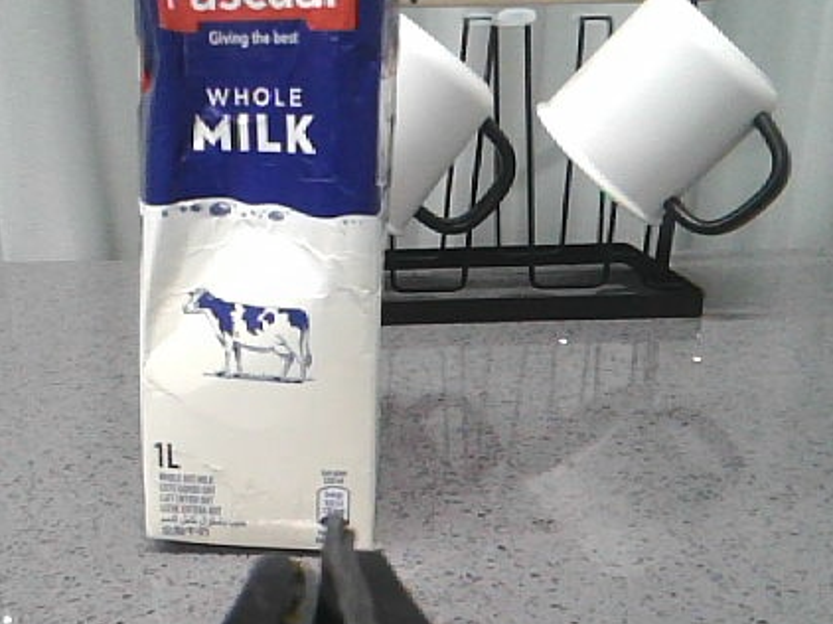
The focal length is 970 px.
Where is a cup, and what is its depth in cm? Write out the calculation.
Pixel: (664, 99)
Edge pixels: (600, 50), (761, 210)
Size in pixels = sqrt((761 - 600)^2 + (210 - 50)^2) = 227 px
Actual size ≈ 11.6 cm
Depth = focal length * actual size / size in pixels = 970 * 11.6 / 227 = 49.6 cm
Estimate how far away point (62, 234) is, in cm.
71.3
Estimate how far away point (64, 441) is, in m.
0.407
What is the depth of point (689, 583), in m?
0.296
